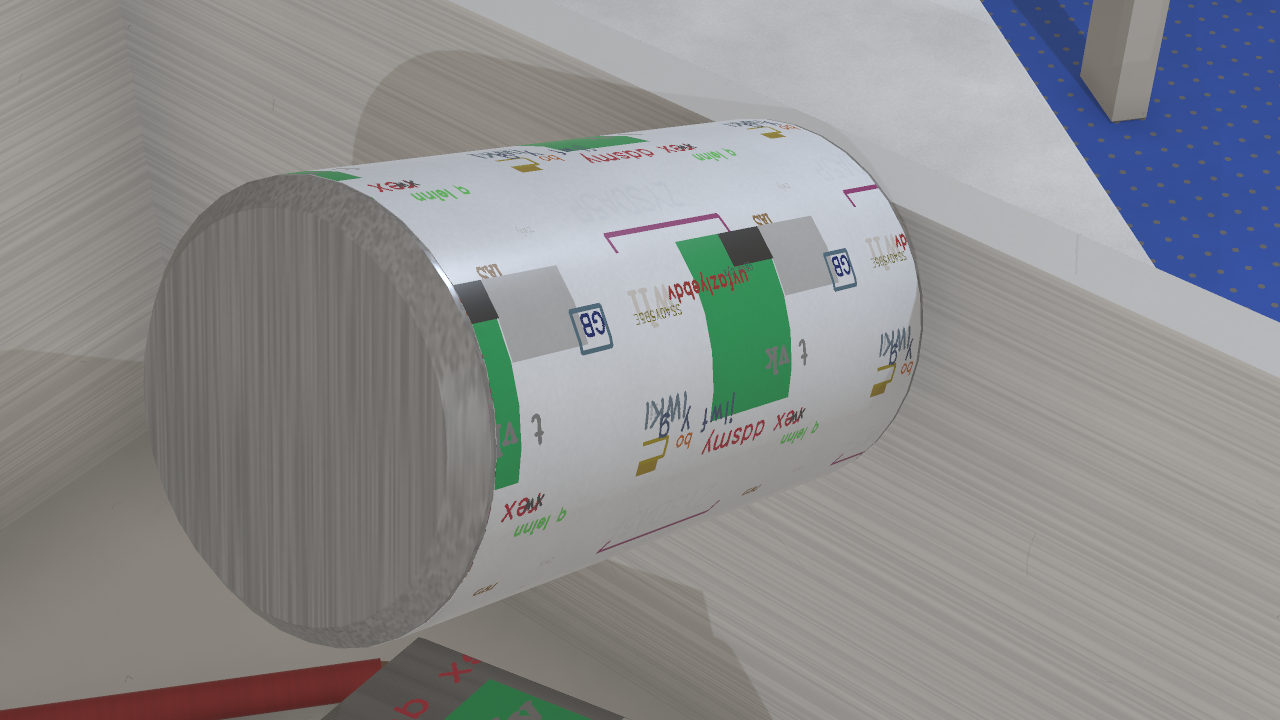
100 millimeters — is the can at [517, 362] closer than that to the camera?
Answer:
No
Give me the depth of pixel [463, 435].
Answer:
Roughly 271 millimeters
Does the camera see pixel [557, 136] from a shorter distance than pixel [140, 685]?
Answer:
Yes
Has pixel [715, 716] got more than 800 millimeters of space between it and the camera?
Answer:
No
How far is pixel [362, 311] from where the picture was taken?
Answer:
Roughly 276 millimeters
